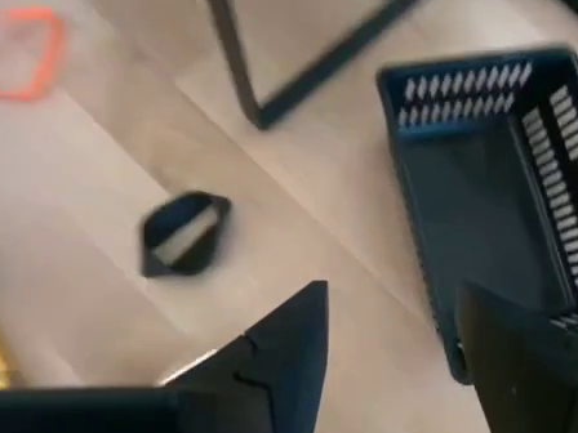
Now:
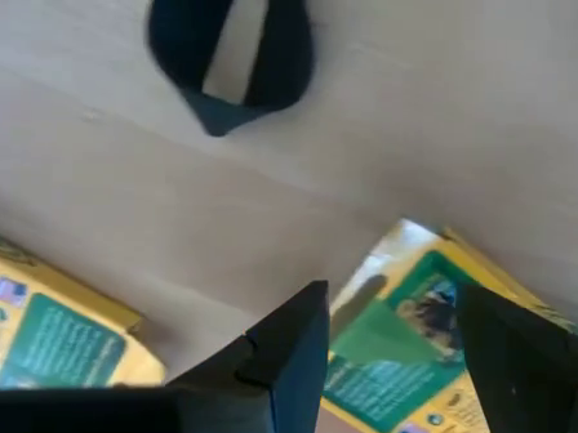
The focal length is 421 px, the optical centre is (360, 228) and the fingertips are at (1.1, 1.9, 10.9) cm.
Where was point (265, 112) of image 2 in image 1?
[177, 274]
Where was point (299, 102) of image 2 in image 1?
[196, 276]
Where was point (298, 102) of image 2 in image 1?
[196, 276]
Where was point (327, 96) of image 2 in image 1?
[212, 278]
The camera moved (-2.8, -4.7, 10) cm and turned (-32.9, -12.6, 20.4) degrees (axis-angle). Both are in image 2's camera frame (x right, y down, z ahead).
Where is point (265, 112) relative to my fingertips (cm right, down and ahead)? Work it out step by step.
Match in image 1: (177, 274)
Lens distortion: small
Corrected for the turn = (177, 274) rotated by (32.9, 12.6, -20.4) degrees = (254, 75)
Disparity in y = 75 - 112 = -37 px
Pixels from centre = 75 - 228 = -153 px
Depth = (focal length * move down - pixels from centre * move ahead) / disparity = (421 * (-4.7) - (-153) * 10) / (-37) = (-1978.7 - (-1530)) / (-37) = -448.7 / (-37) = 12.1 cm
Right of the camera = (x - centre x) * depth / focal length = (265 - 360) * 12.1 / 421 = -2.7 cm
Down from the camera = (y - centre y) * depth / focal length = (112 - 228) * 12.1 / 421 = -3.3 cm
Offset = (right, down, depth) - fingertips = (-2.7, -3.3, 12.1) - (1.1, 1.9, 10.9) = (-3.8, -5.2, 1.2) cm
Would closing now pinch that exact spot? no
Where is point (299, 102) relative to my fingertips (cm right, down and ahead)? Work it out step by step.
Match in image 1: (196, 276)
Lens distortion: small
Corrected for the turn = (196, 276) rotated by (32.9, 12.6, -20.4) degrees = (271, 70)
Disparity in y = 70 - 102 = -32 px
Pixels from centre = 70 - 228 = -158 px
Depth = (focal length * move down - pixels from centre * move ahead) / disparity = (421 * (-4.7) - (-158) * 10) / (-32) = (-1978.7 - (-1580)) / (-32) = -398.7 / (-32) = 12.5 cm
Right of the camera = (x - centre x) * depth / focal length = (299 - 360) * 12.5 / 421 = -1.8 cm
Down from the camera = (y - centre y) * depth / focal length = (102 - 228) * 12.5 / 421 = -3.7 cm
Offset = (right, down, depth) - fingertips = (-1.8, -3.7, 12.5) - (1.1, 1.9, 10.9) = (-2.9, -5.6, 1.6) cm
Would closing now pinch that exact spot? no
